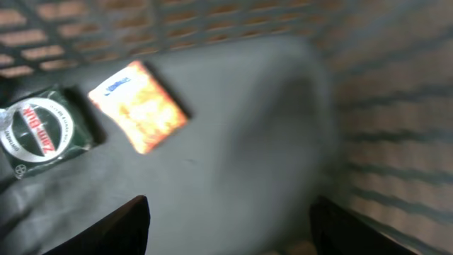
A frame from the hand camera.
If a detector's box slid from the white-green package onto the orange tissue pack by mistake, did it slide right or left? Right
If the orange tissue pack and the white-green package were accidentally swapped, on which side of the white-green package would the orange tissue pack then be, left or right? Left
If pixel rows were numbered from the bottom of the photo upward, which of the white-green package or the orange tissue pack would sit on a higher-numbered row? The orange tissue pack
